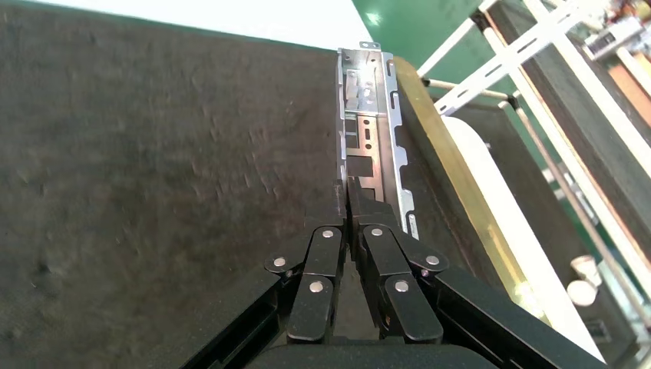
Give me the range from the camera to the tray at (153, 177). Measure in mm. 190 mm
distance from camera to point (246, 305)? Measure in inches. 3.5 in
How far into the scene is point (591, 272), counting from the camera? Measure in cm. 113.1 cm
